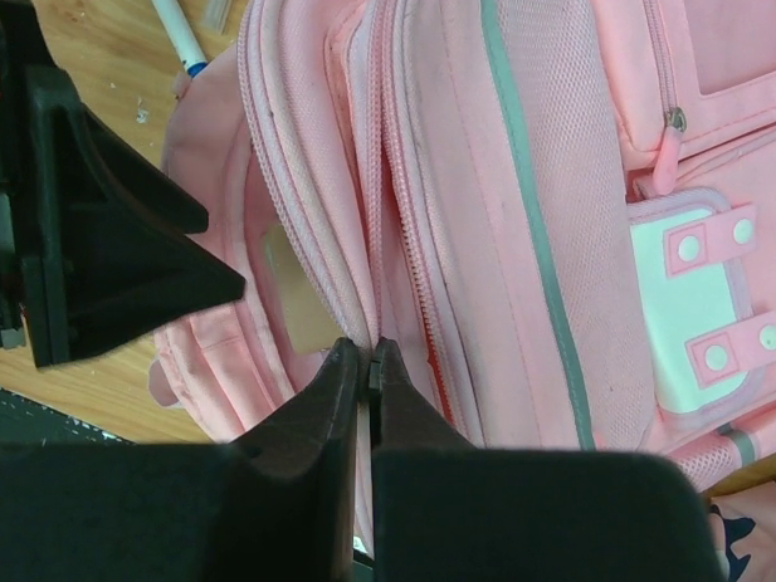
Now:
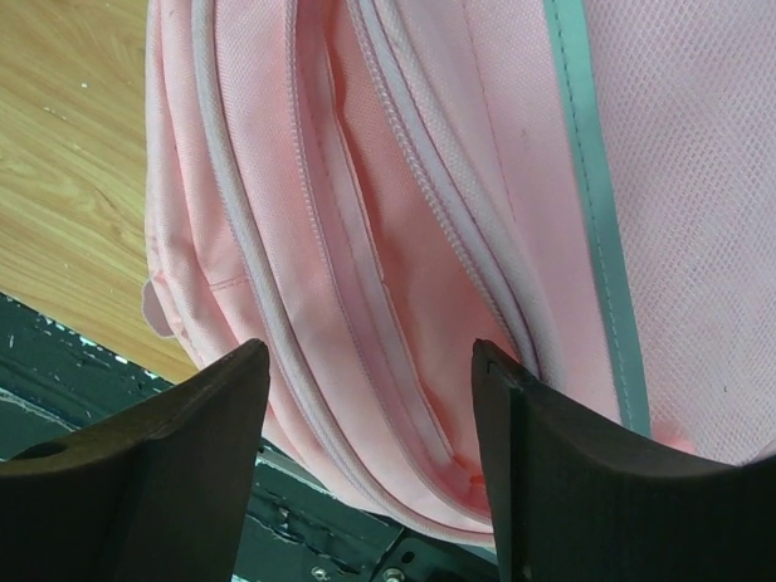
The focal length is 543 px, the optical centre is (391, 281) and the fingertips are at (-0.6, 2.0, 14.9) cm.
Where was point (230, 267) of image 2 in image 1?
[216, 335]
